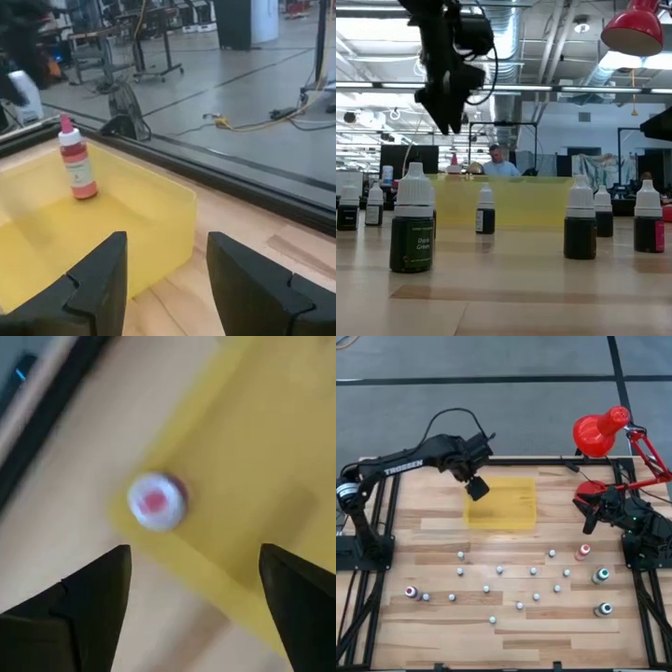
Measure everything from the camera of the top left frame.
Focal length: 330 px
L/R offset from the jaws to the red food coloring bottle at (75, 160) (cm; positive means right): -9
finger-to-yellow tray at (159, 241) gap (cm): 18
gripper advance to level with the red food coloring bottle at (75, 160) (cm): 32
